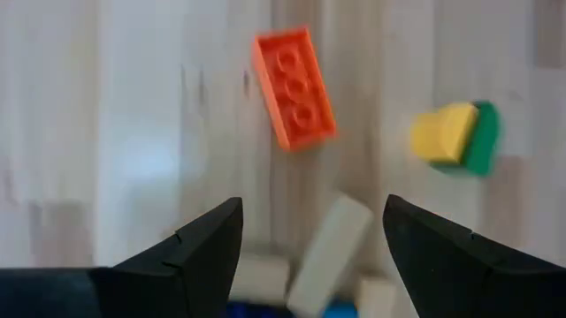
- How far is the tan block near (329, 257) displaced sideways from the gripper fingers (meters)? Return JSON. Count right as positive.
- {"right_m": 0.017}
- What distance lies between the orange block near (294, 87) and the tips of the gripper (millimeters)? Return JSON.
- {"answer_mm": 84}
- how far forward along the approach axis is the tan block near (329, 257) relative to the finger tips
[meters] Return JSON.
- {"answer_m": 0.051}
